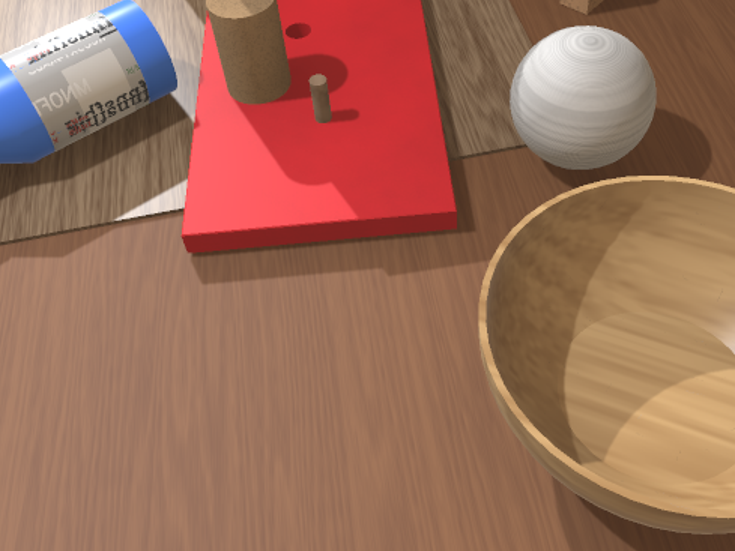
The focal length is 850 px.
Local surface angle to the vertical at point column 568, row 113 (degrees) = 27°
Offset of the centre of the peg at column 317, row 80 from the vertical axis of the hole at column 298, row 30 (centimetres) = 6.8 centimeters
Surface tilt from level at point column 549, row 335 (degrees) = 36°
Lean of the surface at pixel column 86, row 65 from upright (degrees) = 46°
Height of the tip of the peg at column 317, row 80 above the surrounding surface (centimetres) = 2.2 centimeters
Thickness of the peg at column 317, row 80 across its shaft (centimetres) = 0.8 centimeters
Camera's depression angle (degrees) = 52°
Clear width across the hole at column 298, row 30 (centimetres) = 1.3 centimeters
